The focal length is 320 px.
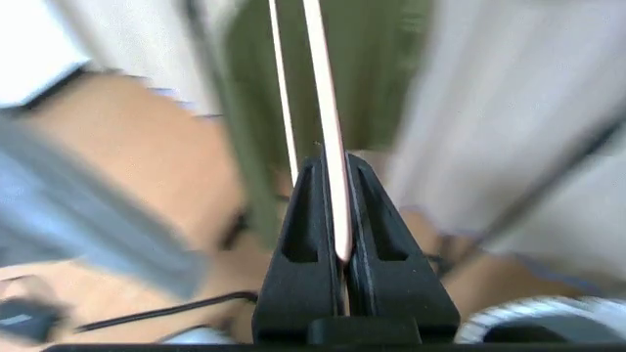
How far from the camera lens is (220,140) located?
1352mm

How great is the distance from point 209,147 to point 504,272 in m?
1.203

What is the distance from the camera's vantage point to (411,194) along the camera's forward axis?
3.921ft

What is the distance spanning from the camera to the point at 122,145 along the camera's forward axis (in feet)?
4.427

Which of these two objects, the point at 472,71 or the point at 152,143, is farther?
the point at 152,143

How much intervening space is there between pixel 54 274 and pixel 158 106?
0.774 metres

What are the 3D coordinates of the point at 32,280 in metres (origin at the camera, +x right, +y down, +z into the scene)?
(-1.007, 0.381, 1.134)

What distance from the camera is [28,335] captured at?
3.279 ft

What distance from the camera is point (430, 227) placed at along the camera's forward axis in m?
1.147

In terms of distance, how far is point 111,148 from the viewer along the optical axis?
1.344 metres

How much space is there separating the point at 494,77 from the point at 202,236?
102.5 cm

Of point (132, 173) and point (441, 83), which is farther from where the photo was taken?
point (132, 173)

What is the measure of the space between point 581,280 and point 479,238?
324 mm

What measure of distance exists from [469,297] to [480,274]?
9.0 cm

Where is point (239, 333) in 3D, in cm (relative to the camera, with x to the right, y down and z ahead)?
(-22.8, 50.6, 100.5)

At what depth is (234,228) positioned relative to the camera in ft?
3.849

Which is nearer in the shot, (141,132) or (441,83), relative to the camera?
(441,83)

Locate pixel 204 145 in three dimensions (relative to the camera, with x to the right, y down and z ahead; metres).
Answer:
(-0.447, -0.126, 1.339)

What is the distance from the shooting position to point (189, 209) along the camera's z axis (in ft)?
3.971

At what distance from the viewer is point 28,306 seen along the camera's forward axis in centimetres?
106.3

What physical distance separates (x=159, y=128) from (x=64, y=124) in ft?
1.484
